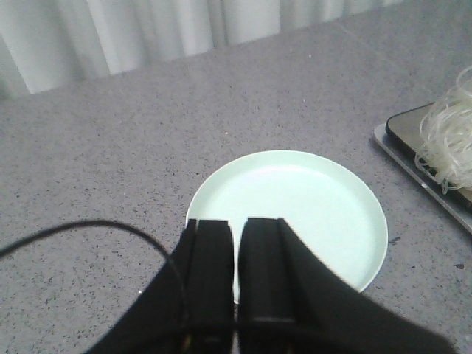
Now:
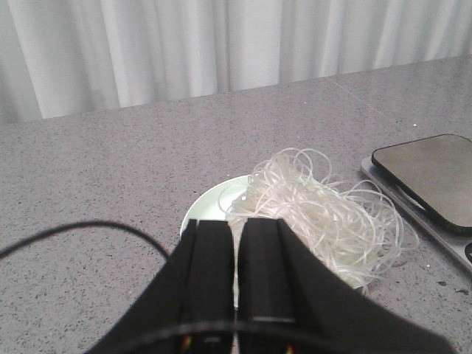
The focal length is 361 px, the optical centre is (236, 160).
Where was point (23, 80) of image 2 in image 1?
[2, 54]
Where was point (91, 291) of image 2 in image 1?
[101, 293]
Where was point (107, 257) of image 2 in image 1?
[113, 253]
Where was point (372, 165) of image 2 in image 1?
[386, 134]
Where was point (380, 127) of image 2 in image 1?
[393, 82]
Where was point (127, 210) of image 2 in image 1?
[129, 199]
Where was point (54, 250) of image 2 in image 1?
[58, 249]
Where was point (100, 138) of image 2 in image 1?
[93, 114]
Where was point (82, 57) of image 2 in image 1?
[61, 21]
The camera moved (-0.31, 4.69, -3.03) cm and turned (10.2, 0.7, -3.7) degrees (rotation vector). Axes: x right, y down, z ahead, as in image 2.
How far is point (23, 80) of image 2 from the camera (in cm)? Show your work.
Match in image 1: (2, 54)
Lens distortion: small
Without the rotation = (2, 54) rotated by (-10.2, -0.7, 3.7) degrees = (10, 106)
Shift in y = 106 − 80 = 26 px
Pixels from centre = 106 − 160 = -54 px
Depth = (focal length × move down − pixels from centre × move ahead) / shift = (361 × 4.69 − (-54) × (-3.03)) / 26 = (1693.09 − 163.62) / 26 = 1529.47 / 26 = 58.8 cm
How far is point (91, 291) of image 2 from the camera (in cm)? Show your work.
Match in image 1: (101, 293)
Lens distortion: small
Without the rotation = (101, 293) rotated by (-10.2, -0.7, 3.7) degrees = (73, 362)
Shift in y = 362 − 291 = 71 px
Pixels from centre = 362 − 160 = 202 px
Depth = (focal length × move down − pixels from centre × move ahead) / shift = (361 × 4.69 − 202 × (-3.03)) / 71 = (1693.09 − (-612.06)) / 71 = 2305.15 / 71 = 32.5 cm
